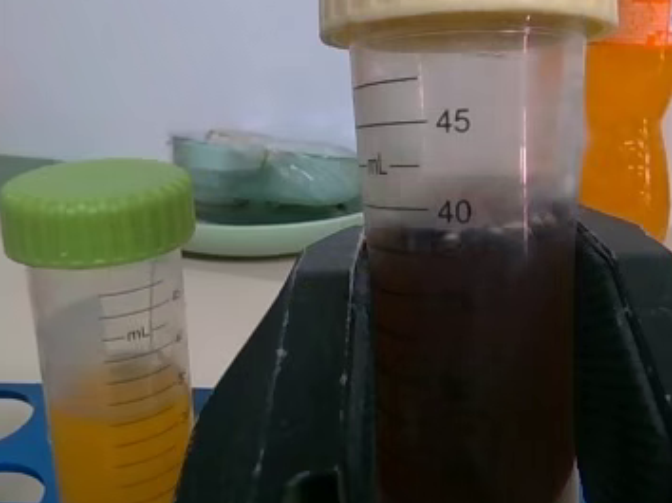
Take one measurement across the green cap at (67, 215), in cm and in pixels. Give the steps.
True size: about 3.3 cm
Edges: (0, 219), (192, 210)
Size in pixels = sqrt((192 - 0)^2 + (219 - 210)^2) = 192 px
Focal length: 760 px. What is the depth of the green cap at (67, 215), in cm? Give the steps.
Depth = focal length * true size / size in pixels = 760 * 3.3 / 192 = 13.1 cm
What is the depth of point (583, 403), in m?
0.08
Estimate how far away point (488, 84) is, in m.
0.08
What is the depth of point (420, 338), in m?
0.08
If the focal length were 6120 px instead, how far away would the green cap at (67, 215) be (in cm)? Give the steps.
Depth = focal length * true size / size in pixels = 6120 * 3.3 / 192 = 105.2 cm
